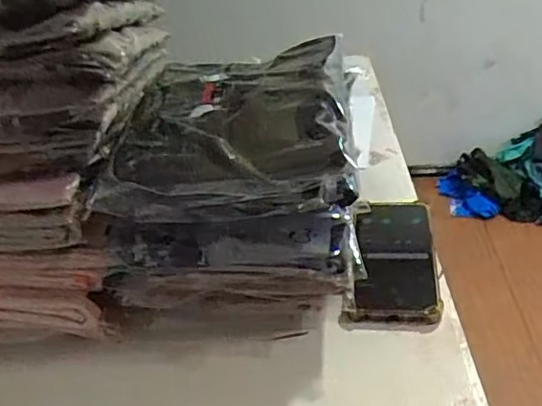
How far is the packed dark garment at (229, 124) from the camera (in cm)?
49.2
